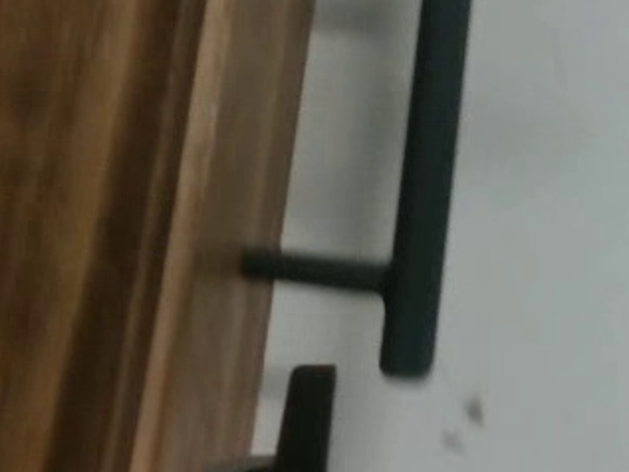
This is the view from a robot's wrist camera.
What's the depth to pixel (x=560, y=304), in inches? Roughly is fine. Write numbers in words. sixteen inches
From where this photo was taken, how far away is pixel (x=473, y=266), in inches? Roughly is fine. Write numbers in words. sixteen inches
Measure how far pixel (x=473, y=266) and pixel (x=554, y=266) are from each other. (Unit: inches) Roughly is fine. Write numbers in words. one inch
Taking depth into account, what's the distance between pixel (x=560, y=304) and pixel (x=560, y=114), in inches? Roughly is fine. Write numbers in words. three inches
